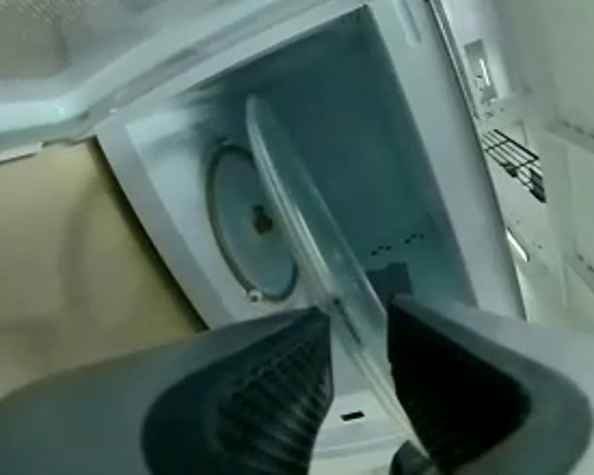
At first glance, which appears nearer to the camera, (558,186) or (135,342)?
(135,342)

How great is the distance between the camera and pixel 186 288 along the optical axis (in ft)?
0.87

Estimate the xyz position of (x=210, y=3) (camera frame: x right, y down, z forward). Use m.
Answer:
(-0.039, -0.090, 0.108)

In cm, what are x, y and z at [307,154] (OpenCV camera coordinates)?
(1.4, -11.8, 46.0)

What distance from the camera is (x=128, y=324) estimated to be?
0.754 feet

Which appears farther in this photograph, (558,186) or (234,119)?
(558,186)

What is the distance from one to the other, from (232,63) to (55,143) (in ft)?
0.44

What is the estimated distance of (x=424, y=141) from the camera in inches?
6.94

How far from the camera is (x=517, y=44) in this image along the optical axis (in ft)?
7.96

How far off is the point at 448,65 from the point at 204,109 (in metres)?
0.23

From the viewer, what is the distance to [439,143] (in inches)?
6.87

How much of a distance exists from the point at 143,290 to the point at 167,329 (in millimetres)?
35

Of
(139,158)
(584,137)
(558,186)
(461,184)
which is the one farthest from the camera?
(558,186)

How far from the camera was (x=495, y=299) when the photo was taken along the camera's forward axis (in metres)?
0.22

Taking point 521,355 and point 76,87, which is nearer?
point 521,355

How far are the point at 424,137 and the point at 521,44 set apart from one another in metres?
3.63

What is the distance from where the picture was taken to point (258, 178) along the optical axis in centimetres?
39.1

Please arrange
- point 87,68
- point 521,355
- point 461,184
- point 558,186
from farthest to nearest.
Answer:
point 558,186, point 461,184, point 87,68, point 521,355

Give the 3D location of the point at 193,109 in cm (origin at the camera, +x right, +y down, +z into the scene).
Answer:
(-9.9, -11.3, 28.2)

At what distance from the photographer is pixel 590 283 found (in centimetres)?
336.9

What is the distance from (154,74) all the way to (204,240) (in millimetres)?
139

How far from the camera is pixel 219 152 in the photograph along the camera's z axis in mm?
321

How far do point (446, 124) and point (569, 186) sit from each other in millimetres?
4387
